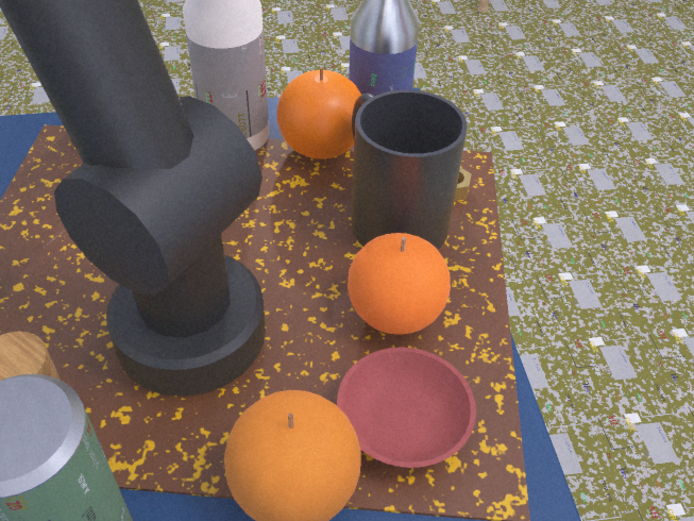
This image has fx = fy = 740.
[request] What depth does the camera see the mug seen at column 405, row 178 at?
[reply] 18.4 inches
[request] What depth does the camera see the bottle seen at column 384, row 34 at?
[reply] 22.1 inches
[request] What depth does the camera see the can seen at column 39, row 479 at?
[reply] 10.4 inches
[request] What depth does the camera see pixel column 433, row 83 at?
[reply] 76.0 inches
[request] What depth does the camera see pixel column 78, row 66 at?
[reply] 12.3 inches
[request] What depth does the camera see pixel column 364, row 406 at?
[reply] 17.1 inches
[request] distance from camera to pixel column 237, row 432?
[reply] 14.4 inches
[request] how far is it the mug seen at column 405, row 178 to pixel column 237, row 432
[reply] 7.6 inches
